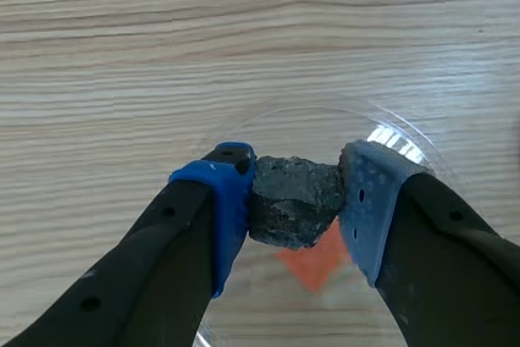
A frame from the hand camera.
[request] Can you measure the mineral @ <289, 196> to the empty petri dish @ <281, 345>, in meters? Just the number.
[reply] 0.046
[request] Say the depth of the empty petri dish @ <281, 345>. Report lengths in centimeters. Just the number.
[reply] 14.4
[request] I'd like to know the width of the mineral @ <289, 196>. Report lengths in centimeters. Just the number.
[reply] 2.7
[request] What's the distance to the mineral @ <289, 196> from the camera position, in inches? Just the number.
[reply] 5.4
